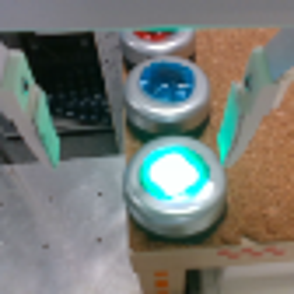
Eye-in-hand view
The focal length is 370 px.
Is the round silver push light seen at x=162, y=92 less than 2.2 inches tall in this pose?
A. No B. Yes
B.
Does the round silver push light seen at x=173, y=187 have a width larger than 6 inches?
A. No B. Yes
A.
